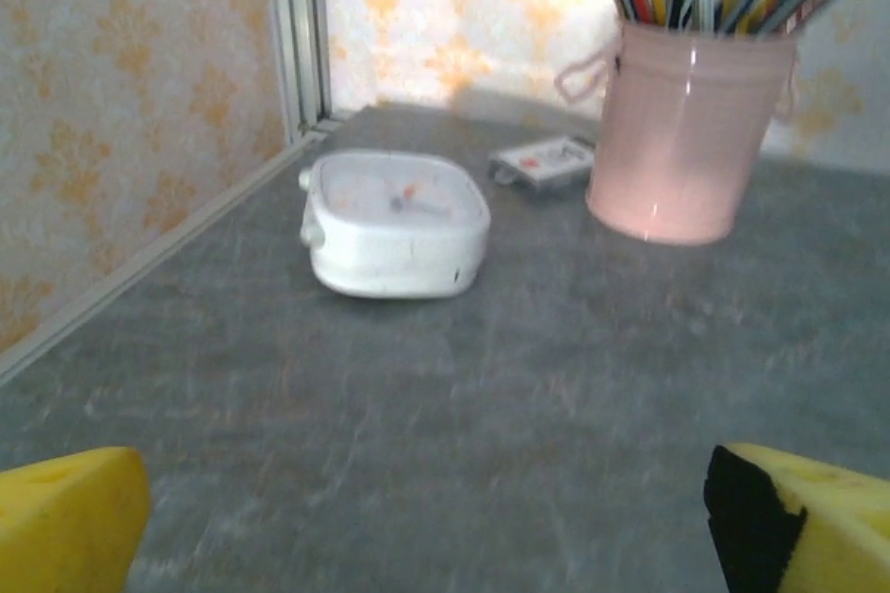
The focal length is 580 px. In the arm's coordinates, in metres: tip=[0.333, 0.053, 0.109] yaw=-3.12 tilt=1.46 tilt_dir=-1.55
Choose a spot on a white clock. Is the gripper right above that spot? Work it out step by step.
White clock: at (396, 223)
Where the gripper would land: below the image
Offset right in the image ≈ -0.010 m
Offset up in the image ≈ 0.181 m
Image right, in the arm's axes = (cos(yaw), sin(yaw)) = (cos(-3.12), sin(-3.12)) = (-1.000, -0.022)
Image up, in the arm's axes = (-sin(yaw), cos(yaw)) = (0.022, -1.000)
Move = offset right × image right + offset up × image up = -0.010 × (-1.000, -0.022) + 0.181 × (0.022, -1.000) = (0.014, -0.181) m
Target = tip + move = (0.333, 0.053) + (0.014, -0.181) = (0.347, -0.128) m
Distance to move = √(0.014² + (-0.181)²) = 0.182 m
Lined up (within 0.02 m)? 0.182 ≥ 0.02, so no
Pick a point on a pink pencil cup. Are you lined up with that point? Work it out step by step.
Pink pencil cup: at (691, 98)
Where the gripper would land: below the image
Offset right in the image ≈ 0.138 m
Offset up in the image ≈ 0.235 m
Image right, in the arm's axes = (cos(yaw), sin(yaw)) = (cos(-3.12), sin(-3.12)) = (-1.000, -0.022)
Image up, in the arm's axes = (-sin(yaw), cos(yaw)) = (0.022, -1.000)
Move = offset right × image right + offset up × image up = 0.138 × (-1.000, -0.022) + 0.235 × (0.022, -1.000) = (-0.133, -0.238) m
Target = tip + move = (0.333, 0.053) + (-0.133, -0.238) = (0.200, -0.185) m
Distance to move = √((-0.133)² + (-0.238)²) = 0.273 m
Lined up (within 0.02 m)? 0.273 ≥ 0.02, so no
